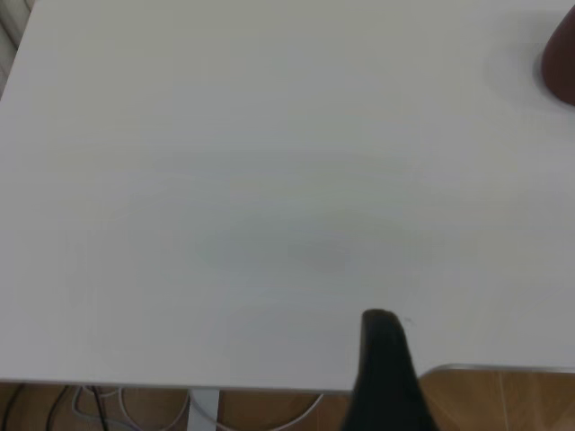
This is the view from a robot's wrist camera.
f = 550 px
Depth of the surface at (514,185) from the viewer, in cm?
Depth: 52.6 cm.
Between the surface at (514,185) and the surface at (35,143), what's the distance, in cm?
I'd say 47.4 cm.
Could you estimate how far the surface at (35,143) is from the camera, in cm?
Its depth is about 56.3 cm.
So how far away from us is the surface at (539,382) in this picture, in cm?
I'd say 119.6 cm.
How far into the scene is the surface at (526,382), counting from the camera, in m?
The depth is 1.197 m.
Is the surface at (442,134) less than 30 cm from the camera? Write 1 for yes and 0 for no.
0
